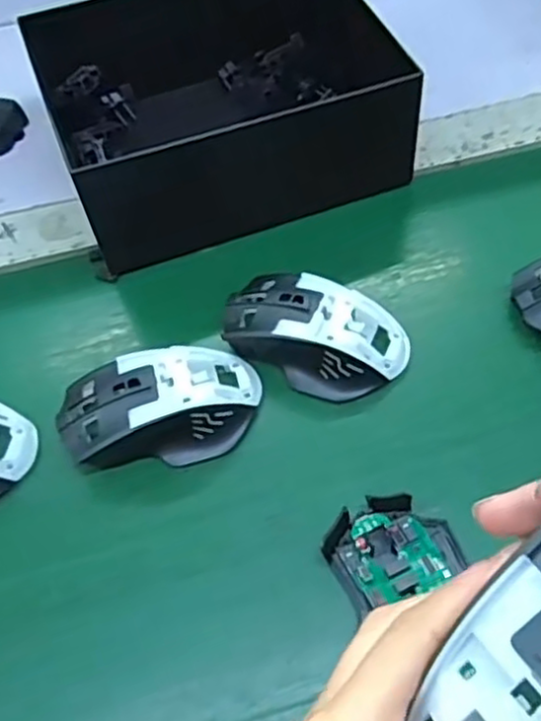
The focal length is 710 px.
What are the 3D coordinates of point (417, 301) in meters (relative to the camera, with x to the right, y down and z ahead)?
(0.096, -0.038, 0.463)

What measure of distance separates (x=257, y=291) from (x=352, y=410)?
0.321 feet

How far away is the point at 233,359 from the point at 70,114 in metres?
0.25

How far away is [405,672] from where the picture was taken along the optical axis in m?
0.18

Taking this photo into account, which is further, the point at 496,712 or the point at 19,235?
the point at 19,235

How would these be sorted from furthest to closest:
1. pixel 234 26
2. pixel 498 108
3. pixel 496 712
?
1. pixel 234 26
2. pixel 498 108
3. pixel 496 712

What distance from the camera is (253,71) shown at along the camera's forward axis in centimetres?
59.9

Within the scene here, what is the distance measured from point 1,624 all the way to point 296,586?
0.510ft

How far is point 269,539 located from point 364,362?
11.8 cm

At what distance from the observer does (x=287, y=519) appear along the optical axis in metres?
0.39

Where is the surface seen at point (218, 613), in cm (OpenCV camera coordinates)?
(-2.7, 13.2, 36.1)

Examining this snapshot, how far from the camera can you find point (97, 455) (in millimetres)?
405

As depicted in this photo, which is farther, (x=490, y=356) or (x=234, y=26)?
(x=234, y=26)

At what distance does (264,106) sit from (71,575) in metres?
0.39

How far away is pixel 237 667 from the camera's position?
34.5 cm

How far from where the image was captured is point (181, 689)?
341mm

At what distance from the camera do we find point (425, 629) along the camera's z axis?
18.9cm

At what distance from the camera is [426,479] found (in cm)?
40.4

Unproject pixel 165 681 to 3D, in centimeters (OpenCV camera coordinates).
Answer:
(-5.2, 15.9, 34.3)

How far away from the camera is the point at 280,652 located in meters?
0.35

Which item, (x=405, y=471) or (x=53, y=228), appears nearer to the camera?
(x=405, y=471)

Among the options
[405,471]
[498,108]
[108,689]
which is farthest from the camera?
[498,108]

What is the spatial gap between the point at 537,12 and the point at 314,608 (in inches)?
22.29
